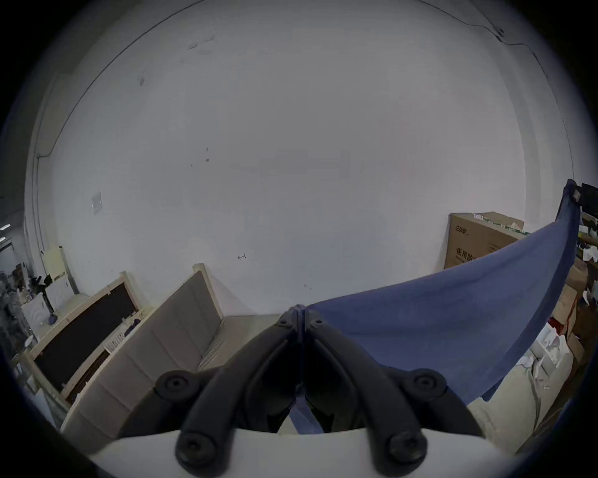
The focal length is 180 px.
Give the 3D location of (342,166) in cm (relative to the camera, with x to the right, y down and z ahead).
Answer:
(20.6, -34.8, 78.0)

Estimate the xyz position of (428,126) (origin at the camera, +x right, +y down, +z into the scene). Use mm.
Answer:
(721, -633, 680)

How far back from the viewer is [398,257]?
2.994ft

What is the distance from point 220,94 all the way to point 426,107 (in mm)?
1133

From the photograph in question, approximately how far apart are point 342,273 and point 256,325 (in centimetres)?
57.5

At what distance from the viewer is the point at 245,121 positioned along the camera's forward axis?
0.72m

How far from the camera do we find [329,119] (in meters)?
0.71

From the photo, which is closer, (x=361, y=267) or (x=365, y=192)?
(x=365, y=192)

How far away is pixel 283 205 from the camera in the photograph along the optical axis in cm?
84.2

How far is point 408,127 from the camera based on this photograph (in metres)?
0.69

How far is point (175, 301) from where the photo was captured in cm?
64.4

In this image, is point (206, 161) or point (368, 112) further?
point (206, 161)

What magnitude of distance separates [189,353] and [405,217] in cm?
129.0

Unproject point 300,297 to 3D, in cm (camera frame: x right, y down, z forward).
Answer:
(0.6, 33.7, 99.2)

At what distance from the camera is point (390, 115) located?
685 mm

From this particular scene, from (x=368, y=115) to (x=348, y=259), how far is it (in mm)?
757

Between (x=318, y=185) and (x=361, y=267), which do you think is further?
(x=361, y=267)

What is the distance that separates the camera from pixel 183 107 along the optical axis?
671mm

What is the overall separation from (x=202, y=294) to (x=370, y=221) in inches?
38.85

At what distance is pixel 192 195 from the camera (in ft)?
2.72

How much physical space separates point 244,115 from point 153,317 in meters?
0.99
